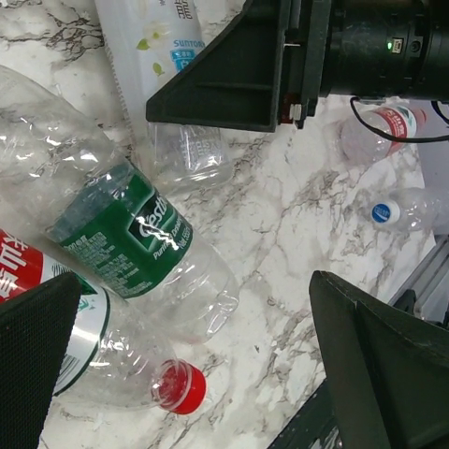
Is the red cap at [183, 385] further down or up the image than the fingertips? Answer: The red cap at [183, 385] is further down in the image.
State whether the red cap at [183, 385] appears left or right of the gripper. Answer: Left, no doubt.
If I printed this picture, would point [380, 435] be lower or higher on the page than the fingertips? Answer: In the picture, point [380, 435] appears lower than the fingertips.
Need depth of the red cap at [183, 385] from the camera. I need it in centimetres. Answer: 25.9 cm or so.
